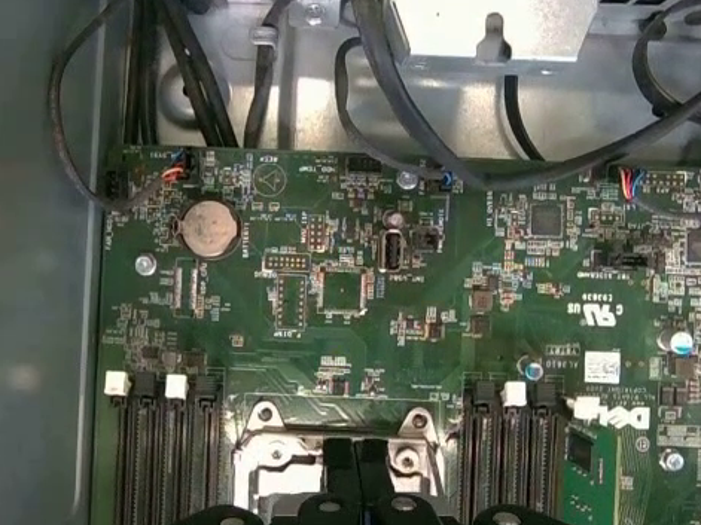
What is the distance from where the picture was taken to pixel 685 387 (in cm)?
22.2

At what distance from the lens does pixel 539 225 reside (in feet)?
0.719

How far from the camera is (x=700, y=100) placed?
20.1 centimetres

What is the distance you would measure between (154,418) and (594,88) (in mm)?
209

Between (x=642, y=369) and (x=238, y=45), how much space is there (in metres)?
0.197

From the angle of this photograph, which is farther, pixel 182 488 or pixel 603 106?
pixel 603 106

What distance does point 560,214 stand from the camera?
21.9 cm

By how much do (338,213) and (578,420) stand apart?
10.9 cm

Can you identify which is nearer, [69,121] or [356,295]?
[69,121]

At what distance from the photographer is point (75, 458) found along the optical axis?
205 millimetres

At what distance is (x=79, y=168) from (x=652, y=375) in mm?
217

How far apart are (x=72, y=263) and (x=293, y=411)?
0.305 ft

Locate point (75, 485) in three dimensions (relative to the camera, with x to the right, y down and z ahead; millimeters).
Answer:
(-97, 79, 206)

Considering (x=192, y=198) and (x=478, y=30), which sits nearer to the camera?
(x=478, y=30)

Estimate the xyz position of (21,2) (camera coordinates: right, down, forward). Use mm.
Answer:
(-89, -70, 151)

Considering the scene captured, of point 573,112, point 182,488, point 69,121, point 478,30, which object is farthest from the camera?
point 573,112

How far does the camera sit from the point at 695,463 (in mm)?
223

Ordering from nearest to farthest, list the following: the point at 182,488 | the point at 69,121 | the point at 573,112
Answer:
the point at 69,121 < the point at 182,488 < the point at 573,112

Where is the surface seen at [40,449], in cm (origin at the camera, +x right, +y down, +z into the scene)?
(-9.6, 5.8, 17.9)

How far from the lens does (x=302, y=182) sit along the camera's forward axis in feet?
0.706

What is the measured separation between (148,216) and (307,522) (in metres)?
0.140

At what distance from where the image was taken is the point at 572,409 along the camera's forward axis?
0.206m

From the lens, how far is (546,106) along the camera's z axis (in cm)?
23.3
